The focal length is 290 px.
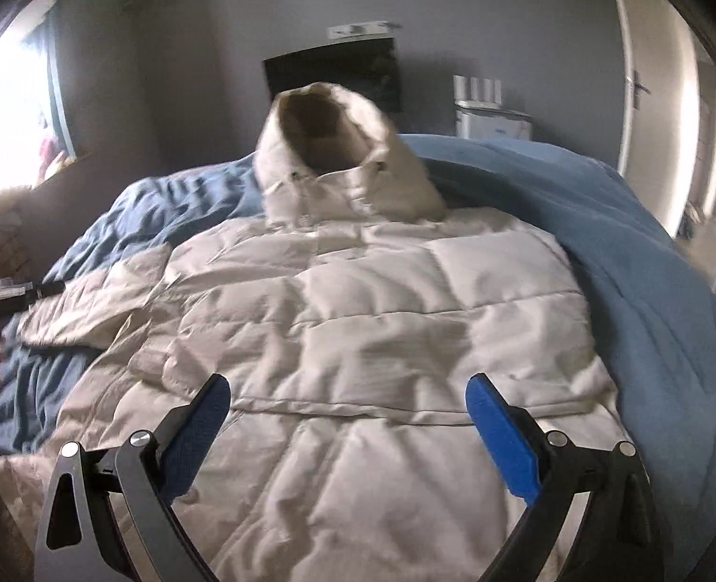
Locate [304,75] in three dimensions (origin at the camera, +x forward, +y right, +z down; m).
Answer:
(1.236, -0.272, -1.158)

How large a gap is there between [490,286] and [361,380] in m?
0.145

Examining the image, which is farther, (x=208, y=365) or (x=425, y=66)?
(x=425, y=66)

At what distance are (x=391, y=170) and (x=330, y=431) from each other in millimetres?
290

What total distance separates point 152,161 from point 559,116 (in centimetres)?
258.5

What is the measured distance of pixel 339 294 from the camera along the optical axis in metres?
0.273

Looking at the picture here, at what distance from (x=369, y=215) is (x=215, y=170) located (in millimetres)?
611

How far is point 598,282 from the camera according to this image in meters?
0.266

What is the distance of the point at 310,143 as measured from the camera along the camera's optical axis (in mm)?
447

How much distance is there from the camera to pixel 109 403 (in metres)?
0.194

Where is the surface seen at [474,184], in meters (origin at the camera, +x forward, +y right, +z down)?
(0.425, 0.189, -0.172)

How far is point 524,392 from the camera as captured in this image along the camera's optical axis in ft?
0.574

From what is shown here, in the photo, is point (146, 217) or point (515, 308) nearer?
point (515, 308)

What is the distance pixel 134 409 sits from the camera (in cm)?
19.9

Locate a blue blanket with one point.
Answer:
[644,283]

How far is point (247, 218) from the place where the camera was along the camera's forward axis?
484 millimetres

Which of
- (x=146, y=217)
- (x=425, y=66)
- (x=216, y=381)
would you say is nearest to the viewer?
(x=216, y=381)

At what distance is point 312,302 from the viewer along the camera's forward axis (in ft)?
0.899

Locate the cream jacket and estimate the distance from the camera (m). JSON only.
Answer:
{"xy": [375, 330], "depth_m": 0.235}
